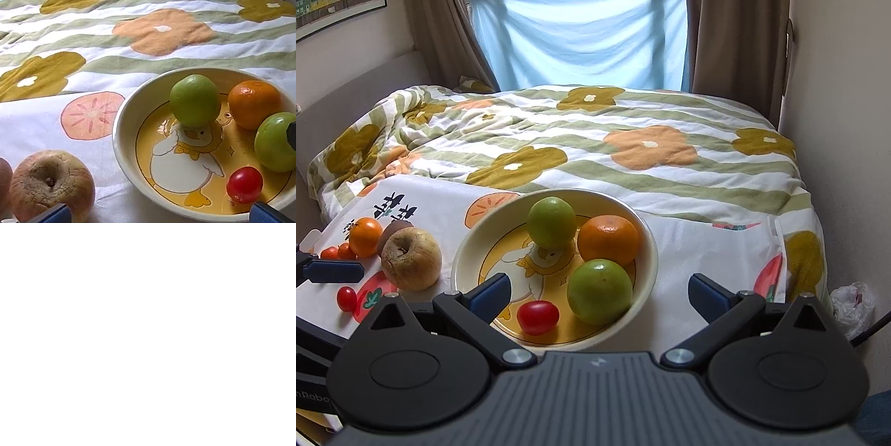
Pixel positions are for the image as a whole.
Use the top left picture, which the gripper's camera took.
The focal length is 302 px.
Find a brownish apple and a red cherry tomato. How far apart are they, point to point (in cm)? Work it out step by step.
Brownish apple: pixel (50, 181), depth ≈ 21.6 cm
Red cherry tomato: pixel (243, 184), depth ≈ 24.1 cm
Offset in the image plane ≈ 15.2 cm
Depth offset = 24.1 − 21.6 = 2.5 cm
Total distance = √(offset in the image plane² + depth offset²) = √(15.2² + 2.5²) = 15.4 cm
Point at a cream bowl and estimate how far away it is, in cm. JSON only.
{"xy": [124, 141], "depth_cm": 28.2}
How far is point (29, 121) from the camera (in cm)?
34.3
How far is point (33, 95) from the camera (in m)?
0.647
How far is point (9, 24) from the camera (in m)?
0.947
